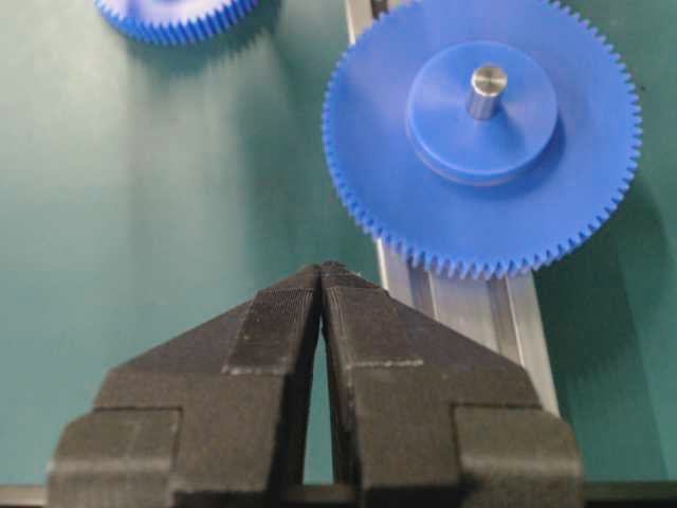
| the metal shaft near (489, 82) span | 0.8 inches |
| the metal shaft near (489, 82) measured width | 0.4 inches |
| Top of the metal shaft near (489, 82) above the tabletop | 3.2 inches |
